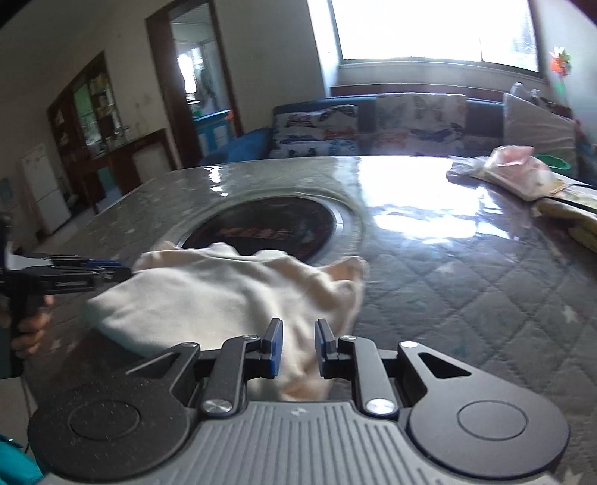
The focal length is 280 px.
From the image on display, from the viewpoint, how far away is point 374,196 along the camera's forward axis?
1.396 ft

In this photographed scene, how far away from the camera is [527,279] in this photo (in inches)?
8.64

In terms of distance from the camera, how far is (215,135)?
359.0 centimetres

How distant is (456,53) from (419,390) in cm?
307.1

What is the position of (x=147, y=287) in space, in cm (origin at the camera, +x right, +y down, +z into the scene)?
(-16.4, 3.2, 26.7)

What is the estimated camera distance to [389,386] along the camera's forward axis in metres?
0.064

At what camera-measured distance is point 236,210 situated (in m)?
0.467

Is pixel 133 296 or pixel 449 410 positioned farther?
pixel 133 296

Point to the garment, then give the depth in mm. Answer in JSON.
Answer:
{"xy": [231, 295], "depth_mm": 250}

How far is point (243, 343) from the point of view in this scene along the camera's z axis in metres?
0.092

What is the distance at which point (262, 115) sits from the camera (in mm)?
2168

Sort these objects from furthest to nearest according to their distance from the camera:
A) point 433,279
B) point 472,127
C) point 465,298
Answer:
1. point 472,127
2. point 433,279
3. point 465,298

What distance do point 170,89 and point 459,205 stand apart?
3.108 meters

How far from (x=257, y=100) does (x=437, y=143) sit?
1.511 meters

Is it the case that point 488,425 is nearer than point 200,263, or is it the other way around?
point 488,425

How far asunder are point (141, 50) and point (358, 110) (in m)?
2.499

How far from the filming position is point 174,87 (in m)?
2.384

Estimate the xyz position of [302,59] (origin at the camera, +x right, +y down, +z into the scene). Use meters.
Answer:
(0.020, -1.564, 1.785)
